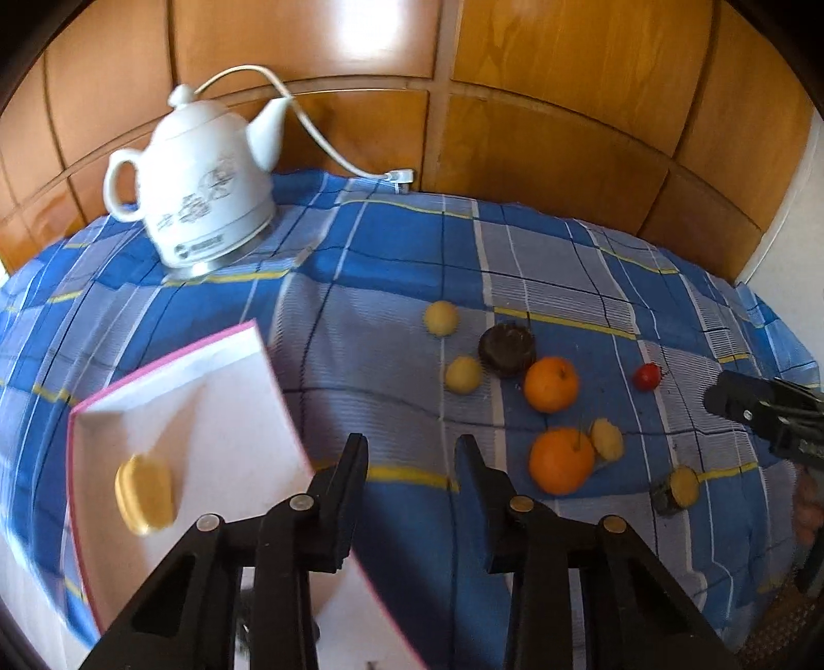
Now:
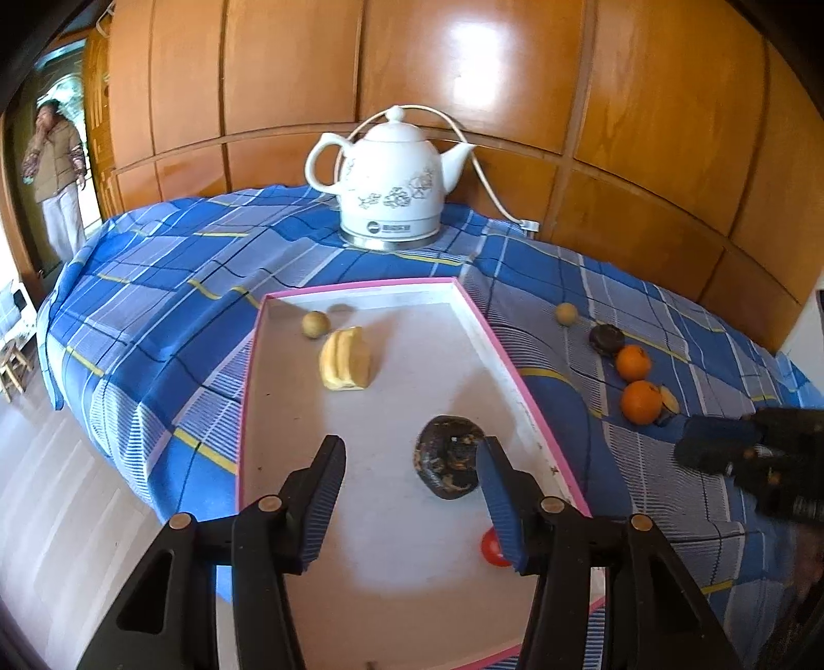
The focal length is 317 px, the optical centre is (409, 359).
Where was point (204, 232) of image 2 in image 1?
[55, 297]
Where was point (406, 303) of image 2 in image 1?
[209, 370]
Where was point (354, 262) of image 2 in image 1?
[164, 310]
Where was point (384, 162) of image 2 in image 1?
[168, 167]
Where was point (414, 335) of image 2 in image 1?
[216, 425]
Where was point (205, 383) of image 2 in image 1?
[65, 524]
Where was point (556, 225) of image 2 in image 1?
[439, 167]
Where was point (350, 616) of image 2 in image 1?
out of view
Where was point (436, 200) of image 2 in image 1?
[251, 188]
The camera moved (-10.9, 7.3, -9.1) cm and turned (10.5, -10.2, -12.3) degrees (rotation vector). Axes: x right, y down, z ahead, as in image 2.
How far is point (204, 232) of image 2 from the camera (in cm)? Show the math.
Same point in image 1: (55, 297)
Lens distortion: too large to triangulate
Estimated depth ≈ 45.7 cm
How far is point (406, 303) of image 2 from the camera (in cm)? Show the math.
Same point in image 1: (209, 370)
Lens distortion: too large to triangulate
Estimated depth ≈ 30.8 cm
